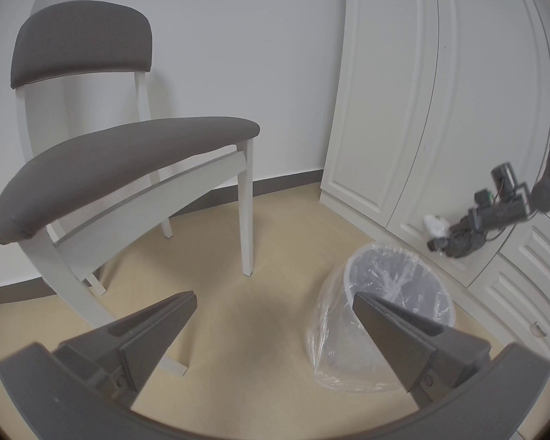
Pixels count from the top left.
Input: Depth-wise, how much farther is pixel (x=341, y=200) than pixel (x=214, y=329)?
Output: 42.5 cm
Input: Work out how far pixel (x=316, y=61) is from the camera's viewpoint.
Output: 68.1 cm
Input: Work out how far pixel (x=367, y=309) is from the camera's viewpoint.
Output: 7.5 cm
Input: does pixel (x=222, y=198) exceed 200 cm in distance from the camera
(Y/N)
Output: N
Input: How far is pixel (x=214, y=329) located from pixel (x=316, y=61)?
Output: 120.0 cm
